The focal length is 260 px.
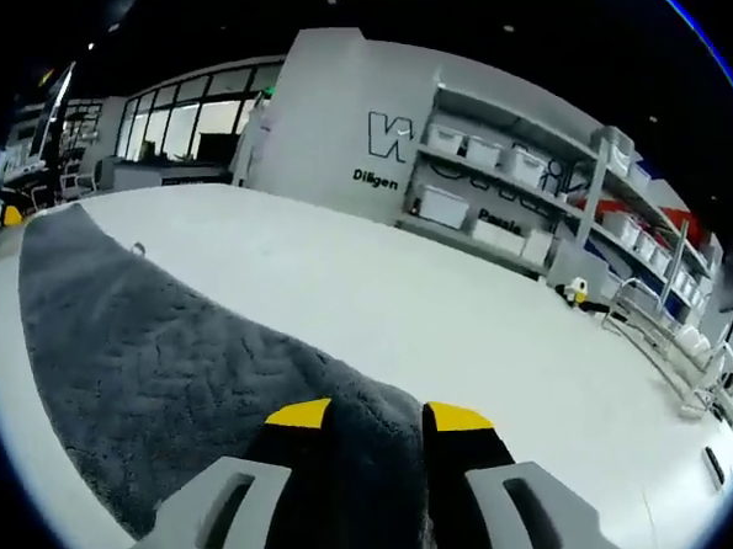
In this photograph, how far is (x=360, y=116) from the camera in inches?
89.20

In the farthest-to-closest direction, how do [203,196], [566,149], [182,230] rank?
[566,149]
[203,196]
[182,230]

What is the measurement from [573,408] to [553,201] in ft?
6.496

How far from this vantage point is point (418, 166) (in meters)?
2.304

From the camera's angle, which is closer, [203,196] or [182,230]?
[182,230]

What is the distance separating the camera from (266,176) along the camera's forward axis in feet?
8.211

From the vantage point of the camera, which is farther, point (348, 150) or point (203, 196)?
point (348, 150)

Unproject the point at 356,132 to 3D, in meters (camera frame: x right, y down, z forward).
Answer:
(-0.105, -1.419, 2.325)

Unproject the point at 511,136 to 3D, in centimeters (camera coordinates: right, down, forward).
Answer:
(139.3, -136.6, 198.6)

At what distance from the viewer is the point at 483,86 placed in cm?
190.8

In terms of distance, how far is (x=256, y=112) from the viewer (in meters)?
2.060

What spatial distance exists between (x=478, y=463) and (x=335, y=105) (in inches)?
111.62

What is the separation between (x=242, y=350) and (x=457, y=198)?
6.889ft

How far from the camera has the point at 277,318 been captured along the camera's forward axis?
8.68 inches

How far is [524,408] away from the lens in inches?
6.93

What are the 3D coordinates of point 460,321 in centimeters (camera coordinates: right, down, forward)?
(12.0, 6.0, 31.5)

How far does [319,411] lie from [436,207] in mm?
2100

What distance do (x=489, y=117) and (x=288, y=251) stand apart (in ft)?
7.528

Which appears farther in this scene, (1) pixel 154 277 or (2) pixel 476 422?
(1) pixel 154 277

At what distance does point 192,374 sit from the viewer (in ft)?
0.391

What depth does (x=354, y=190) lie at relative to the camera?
8.222 feet

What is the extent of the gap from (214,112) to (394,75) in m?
2.889

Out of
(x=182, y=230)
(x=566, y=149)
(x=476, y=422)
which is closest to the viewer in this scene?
(x=476, y=422)
